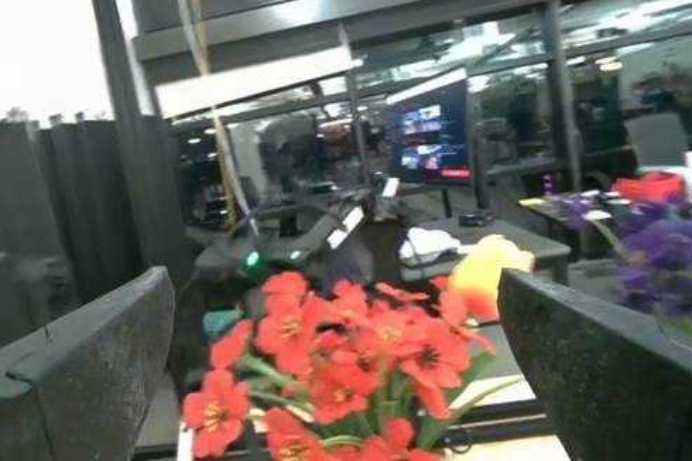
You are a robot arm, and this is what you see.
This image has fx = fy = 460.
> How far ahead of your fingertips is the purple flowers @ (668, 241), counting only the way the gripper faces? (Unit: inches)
6.1 in
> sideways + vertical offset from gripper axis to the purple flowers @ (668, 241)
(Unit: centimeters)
21.4 cm right, 6.1 cm down
